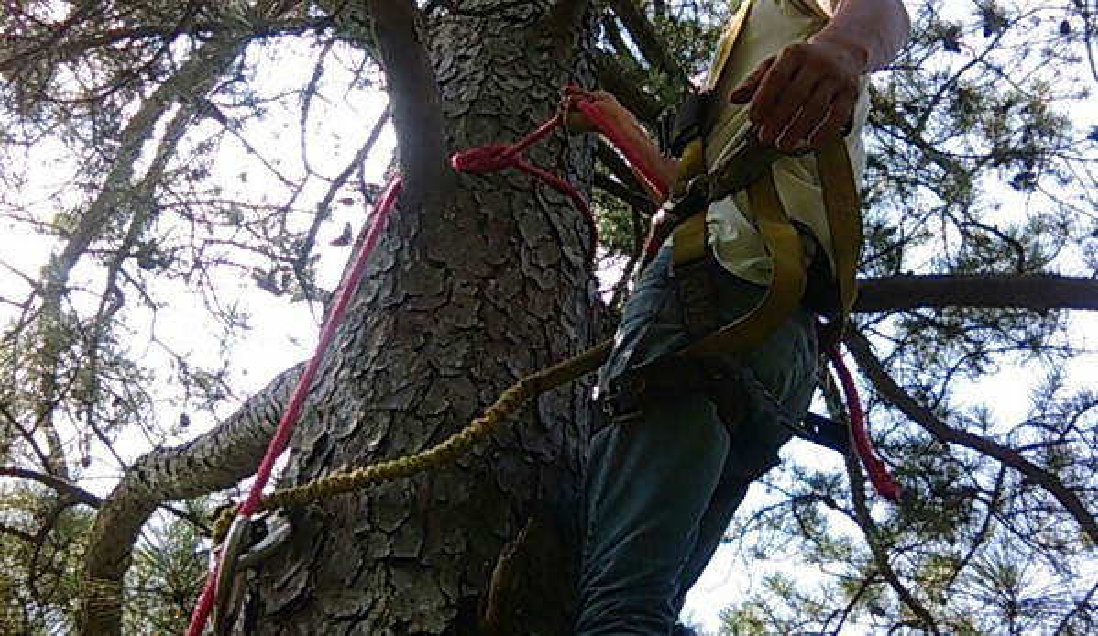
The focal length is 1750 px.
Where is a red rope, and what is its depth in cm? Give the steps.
Position in the image: (862, 437)
Edges: (833, 349), (893, 503)
Apparent size = √((893 − 833)² + (503 − 349)²) = 165 px
Real size ≈ 22.4 cm
Distance from the camera = focal length × real size ÷ apparent size = 1750 × 22.4 ÷ 165 = 237.6 cm
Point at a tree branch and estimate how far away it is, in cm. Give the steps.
Position in the image: (965, 435)
Edges: (844, 341), (1097, 525)
Apparent size = √((1097 − 844)² + (525 − 341)²) = 313 px
Real size ≈ 64.0 cm
Distance from the camera = focal length × real size ÷ apparent size = 1750 × 64.0 ÷ 313 = 357.8 cm
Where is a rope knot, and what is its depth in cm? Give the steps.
Position in the image: (484, 158)
Edges: (450, 164), (517, 154)
Apparent size = √((517 − 450)² + (164 − 154)²) = 68 px
Real size ≈ 10.1 cm
Distance from the camera = focal length × real size ÷ apparent size = 1750 × 10.1 ÷ 68 = 259.9 cm
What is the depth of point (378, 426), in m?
2.244
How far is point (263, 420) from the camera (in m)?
3.009
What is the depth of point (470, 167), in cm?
256.7
